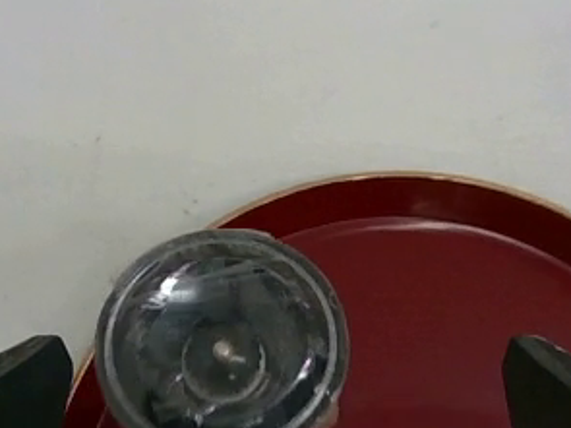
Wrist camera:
### camera to the spot at 37,90 distance pls
About 38.5 cm.

### How long would a straight line from the spot at 2,252 to the spot at 80,190 be?
Roughly 4.5 cm.

### please estimate depth for the spot at 459,266
35.1 cm from the camera.

